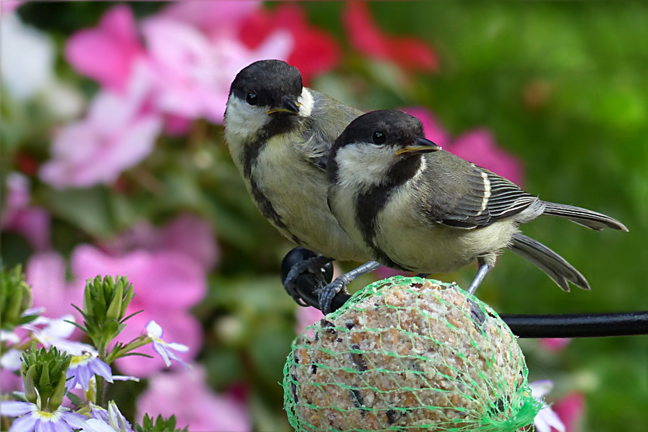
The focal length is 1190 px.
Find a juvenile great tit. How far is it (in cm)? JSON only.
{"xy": [436, 206], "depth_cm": 39.8}
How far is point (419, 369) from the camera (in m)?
0.327
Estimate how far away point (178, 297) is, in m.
0.552
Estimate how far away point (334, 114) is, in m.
0.428
